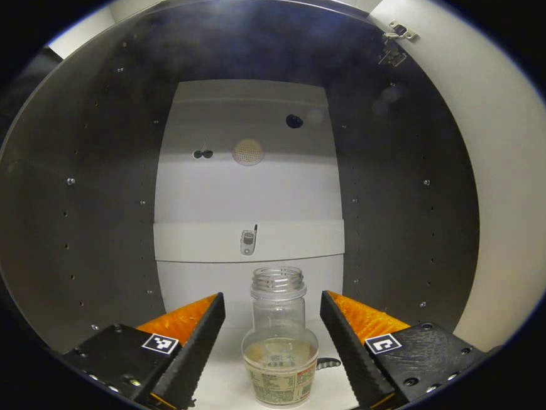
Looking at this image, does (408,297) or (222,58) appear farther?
(222,58)

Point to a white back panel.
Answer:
[249, 185]

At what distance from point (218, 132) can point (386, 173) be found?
0.286 metres

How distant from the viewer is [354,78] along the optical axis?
264 mm

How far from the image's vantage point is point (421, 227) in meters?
0.169

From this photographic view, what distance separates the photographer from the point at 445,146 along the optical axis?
0.128 metres

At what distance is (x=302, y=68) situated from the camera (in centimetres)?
32.6

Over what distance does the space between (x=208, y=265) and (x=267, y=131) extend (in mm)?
285

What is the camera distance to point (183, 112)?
32.9 centimetres

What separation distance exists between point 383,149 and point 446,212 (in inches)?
5.18

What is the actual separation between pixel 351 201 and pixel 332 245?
3.68 inches

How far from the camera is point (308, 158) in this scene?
0.354m

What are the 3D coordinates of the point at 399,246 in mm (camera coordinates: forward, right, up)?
(203, 153, -57)

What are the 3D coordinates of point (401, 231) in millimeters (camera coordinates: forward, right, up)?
(202, 152, -35)

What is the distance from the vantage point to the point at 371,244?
0.266 metres

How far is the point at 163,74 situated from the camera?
253 millimetres

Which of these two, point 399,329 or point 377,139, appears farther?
point 377,139

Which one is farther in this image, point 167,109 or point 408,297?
point 167,109
